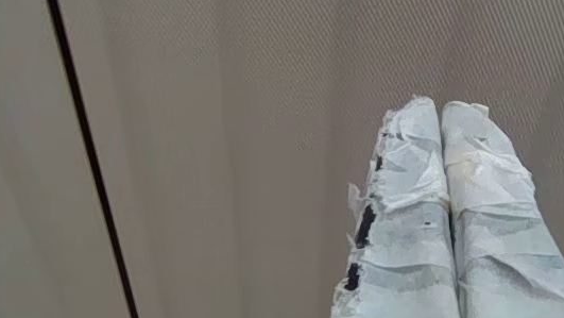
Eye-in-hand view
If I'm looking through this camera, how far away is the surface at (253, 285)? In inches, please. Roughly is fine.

The depth is 15 in.

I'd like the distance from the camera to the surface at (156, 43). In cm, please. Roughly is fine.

Looks like 28 cm.

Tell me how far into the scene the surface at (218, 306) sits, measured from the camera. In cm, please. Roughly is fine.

Somewhere near 40 cm.

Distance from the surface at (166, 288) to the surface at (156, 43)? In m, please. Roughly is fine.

Approximately 0.16 m.

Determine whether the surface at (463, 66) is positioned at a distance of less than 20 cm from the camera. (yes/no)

no

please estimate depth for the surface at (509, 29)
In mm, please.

That's 252 mm.

